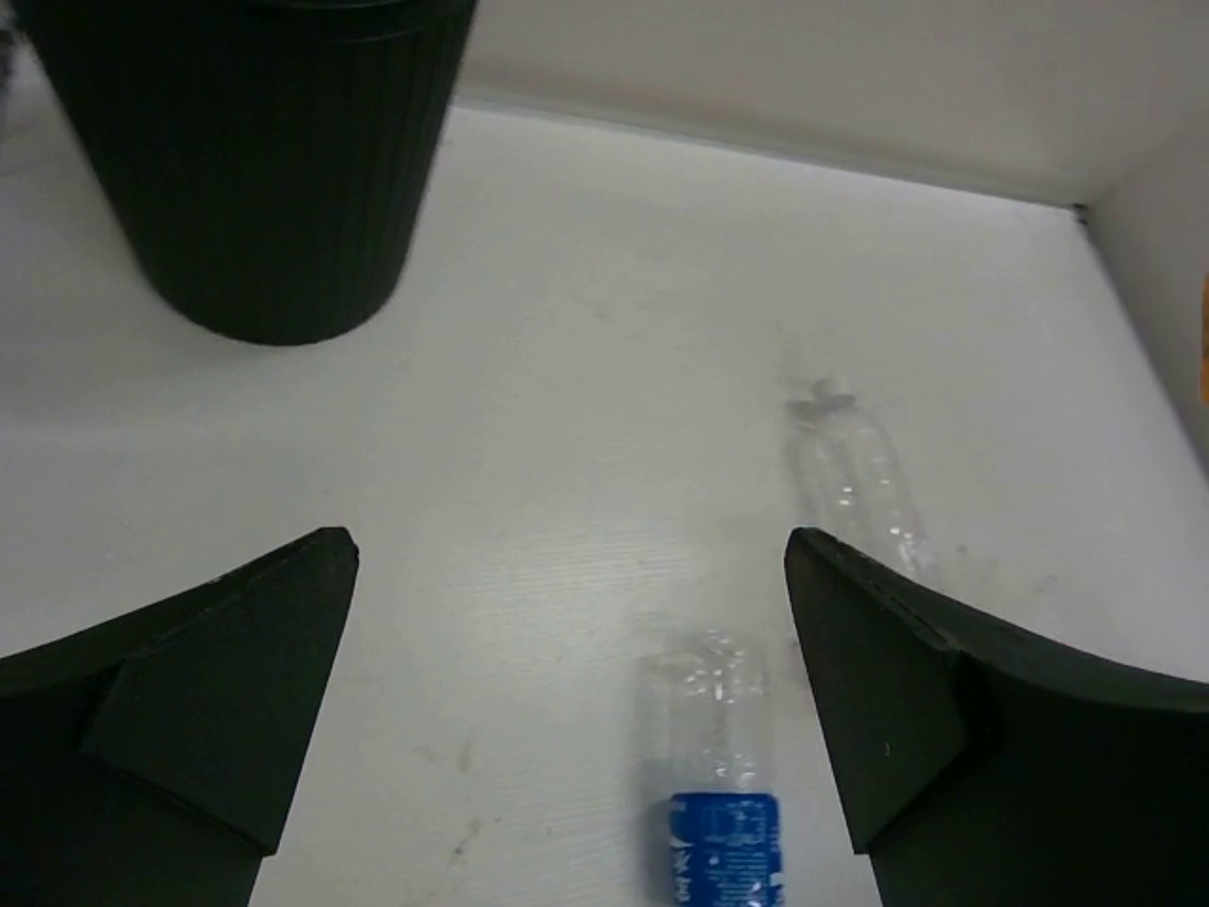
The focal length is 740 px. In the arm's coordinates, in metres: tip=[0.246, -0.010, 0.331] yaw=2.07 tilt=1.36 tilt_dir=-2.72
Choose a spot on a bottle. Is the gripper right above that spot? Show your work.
Bottle: pixel (724, 817)
Spot straight below the gripper: (405, 732)
Gap right in the image ≈ 0.176 m
Gap up in the image ≈ -0.046 m
Image right, in the arm's axes = (cos(yaw), sin(yaw)) = (cos(2.07), sin(2.07)) = (-0.479, 0.878)
Image up, in the arm's axes = (-sin(yaw), cos(yaw)) = (-0.878, -0.479)
Move = gap right × image right + gap up × image up = 0.176 × (-0.479, 0.878) + (-0.046) × (-0.878, -0.479) = (-0.044, 0.177) m
New position = tip + move = (0.246, -0.010) + (-0.044, 0.177) = (0.202, 0.167) m
Distance to move = √((-0.044)² + 0.177²) = 0.182 m
Lined up (within 0.02 m)? 0.182 ≥ 0.02, so no
